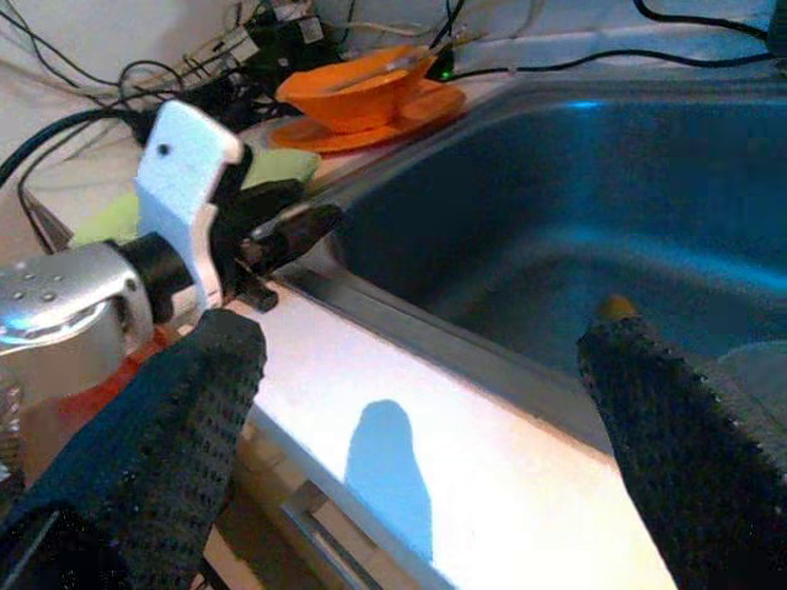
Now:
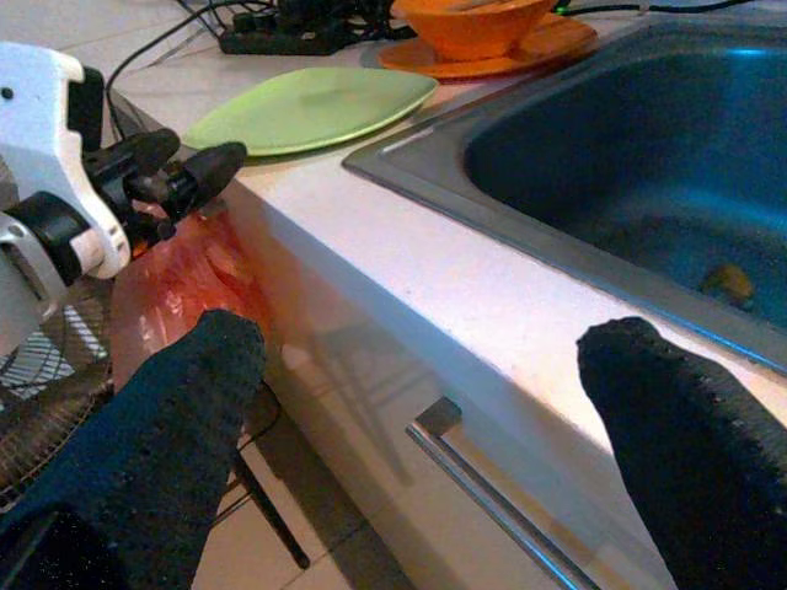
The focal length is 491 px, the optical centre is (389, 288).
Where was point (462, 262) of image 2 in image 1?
[310, 340]
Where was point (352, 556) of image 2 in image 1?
out of view
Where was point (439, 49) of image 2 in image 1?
[326, 125]
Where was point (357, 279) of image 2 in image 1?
hidden
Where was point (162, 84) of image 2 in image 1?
[74, 178]
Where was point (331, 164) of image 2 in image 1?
hidden
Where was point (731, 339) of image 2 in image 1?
[528, 394]
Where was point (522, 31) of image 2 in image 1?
[398, 101]
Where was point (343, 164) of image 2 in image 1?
hidden
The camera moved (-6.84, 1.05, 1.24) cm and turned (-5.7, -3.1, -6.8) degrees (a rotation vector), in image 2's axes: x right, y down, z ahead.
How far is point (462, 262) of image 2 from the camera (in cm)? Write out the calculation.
Same point in image 1: (310, 340)
Lens distortion: small
Without the rotation = (310, 340) rotated by (5.7, 3.1, 6.8) degrees = (335, 283)
Disparity in x = 335 − 462 = -127 px
Pixels from centre = 335 − 389 = -54 px
Depth = (focal length × move right − pixels from centre × move ahead) / disparity = (491 × (-6.84) − (-54) × 1.24) / (-127) = (-3358.44 − (-66.96)) / (-127) = -3291.48 / (-127) = 25.9 cm
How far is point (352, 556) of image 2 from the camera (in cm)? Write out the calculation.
Same point in image 1: out of view, so can't triangulate
Estimated depth ≈ 84.0 cm
